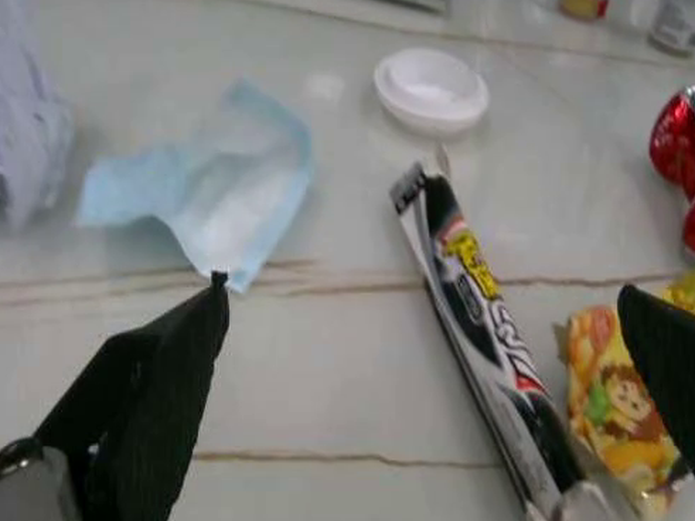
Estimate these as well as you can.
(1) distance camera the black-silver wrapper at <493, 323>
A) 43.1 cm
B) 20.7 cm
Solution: B
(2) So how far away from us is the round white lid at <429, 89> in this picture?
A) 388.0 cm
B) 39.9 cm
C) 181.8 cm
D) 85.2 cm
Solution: B
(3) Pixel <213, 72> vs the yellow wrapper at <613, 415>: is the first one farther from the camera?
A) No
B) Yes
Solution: B
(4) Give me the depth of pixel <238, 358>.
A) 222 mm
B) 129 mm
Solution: A
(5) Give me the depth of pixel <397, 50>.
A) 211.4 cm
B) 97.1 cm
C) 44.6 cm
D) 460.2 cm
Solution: C
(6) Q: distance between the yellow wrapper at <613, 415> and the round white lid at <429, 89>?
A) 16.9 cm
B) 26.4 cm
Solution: B
